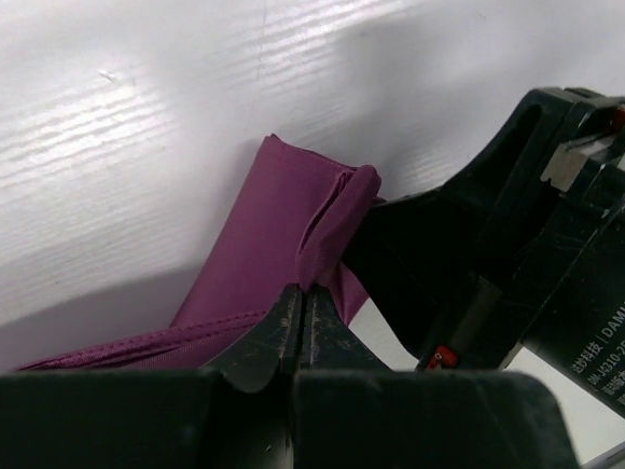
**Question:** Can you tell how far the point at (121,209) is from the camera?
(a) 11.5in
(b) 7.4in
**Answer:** b

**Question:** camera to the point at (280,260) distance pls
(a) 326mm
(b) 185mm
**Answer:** b

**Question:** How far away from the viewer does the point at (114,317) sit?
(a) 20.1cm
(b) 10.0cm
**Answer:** a

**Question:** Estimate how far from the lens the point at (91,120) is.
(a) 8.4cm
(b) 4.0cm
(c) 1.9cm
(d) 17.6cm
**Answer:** d

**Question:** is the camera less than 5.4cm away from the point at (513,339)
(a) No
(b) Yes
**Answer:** a

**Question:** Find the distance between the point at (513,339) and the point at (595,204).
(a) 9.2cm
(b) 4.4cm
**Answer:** b

